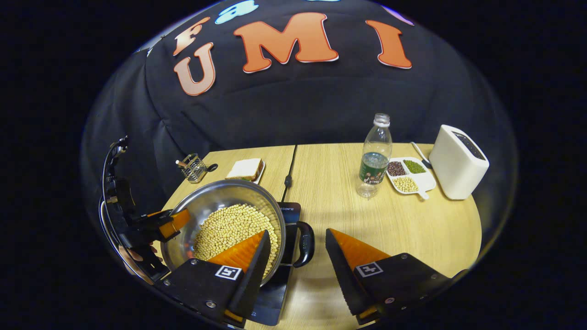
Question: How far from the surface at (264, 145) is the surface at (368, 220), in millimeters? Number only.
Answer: 547

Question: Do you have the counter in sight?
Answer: yep

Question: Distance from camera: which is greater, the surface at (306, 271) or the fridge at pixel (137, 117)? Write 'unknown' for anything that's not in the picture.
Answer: unknown

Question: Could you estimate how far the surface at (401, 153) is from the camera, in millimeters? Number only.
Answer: 422

